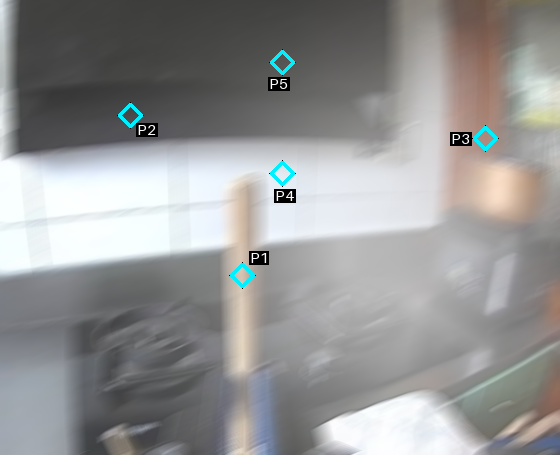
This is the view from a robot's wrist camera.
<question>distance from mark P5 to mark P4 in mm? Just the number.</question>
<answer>285</answer>
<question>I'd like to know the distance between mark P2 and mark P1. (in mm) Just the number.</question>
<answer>762</answer>
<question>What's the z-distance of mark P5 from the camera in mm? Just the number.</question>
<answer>854</answer>
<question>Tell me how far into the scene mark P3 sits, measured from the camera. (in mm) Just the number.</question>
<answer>1139</answer>
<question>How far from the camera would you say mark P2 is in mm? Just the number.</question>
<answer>768</answer>
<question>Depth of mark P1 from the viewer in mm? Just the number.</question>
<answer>107</answer>
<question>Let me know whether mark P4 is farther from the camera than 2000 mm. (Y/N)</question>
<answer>N</answer>
